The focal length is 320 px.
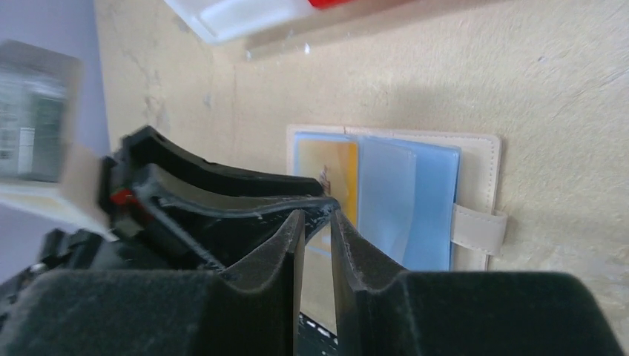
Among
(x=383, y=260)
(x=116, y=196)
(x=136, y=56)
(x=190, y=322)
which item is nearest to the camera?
(x=190, y=322)

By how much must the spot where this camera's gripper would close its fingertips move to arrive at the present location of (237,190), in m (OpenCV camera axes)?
(-0.050, -0.011, 0.052)

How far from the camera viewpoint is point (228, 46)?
11.94 inches

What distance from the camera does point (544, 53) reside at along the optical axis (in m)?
0.148

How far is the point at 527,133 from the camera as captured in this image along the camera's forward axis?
15.9cm

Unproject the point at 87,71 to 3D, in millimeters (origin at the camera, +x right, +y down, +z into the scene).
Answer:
(-414, -199, 565)

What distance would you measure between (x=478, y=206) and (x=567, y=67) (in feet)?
0.254

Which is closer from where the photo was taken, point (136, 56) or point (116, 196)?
point (116, 196)

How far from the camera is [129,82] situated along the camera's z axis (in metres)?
0.471

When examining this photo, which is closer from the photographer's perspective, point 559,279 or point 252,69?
point 559,279

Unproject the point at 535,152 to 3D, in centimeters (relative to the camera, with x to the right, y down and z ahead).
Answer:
(10.6, -1.5, 15.8)

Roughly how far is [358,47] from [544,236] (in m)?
0.155

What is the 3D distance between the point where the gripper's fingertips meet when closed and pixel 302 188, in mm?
78

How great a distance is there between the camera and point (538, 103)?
0.153 metres

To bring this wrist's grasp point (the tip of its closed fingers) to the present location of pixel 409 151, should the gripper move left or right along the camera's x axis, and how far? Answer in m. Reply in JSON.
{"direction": "right", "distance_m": 0.055}

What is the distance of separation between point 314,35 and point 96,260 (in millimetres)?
195

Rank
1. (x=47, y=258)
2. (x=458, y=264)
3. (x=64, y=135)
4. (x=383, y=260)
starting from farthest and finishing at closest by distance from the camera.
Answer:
(x=458, y=264), (x=47, y=258), (x=64, y=135), (x=383, y=260)

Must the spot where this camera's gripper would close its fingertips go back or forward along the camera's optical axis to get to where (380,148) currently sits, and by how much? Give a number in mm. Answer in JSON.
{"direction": "forward", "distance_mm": 57}

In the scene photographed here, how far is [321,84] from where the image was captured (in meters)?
0.238

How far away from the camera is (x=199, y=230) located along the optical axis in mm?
157

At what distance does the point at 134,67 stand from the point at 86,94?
0.199 metres

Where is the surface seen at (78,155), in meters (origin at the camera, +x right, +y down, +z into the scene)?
(-0.106, -0.012, 0.139)

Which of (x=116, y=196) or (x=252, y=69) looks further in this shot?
(x=252, y=69)

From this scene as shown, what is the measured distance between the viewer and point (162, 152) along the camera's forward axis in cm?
17.6

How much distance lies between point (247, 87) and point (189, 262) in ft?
0.607

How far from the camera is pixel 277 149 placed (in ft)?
0.923

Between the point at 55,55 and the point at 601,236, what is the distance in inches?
9.39
